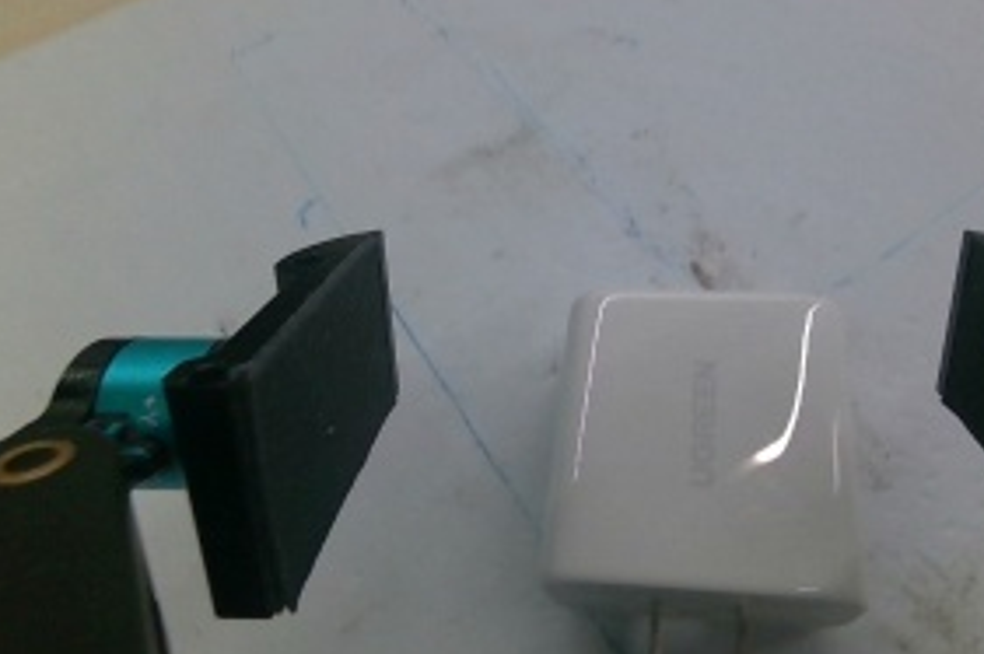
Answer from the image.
The range from the camera to the white charger is 11.0 cm.
The real-world width of the white charger is close to 4.4 cm.
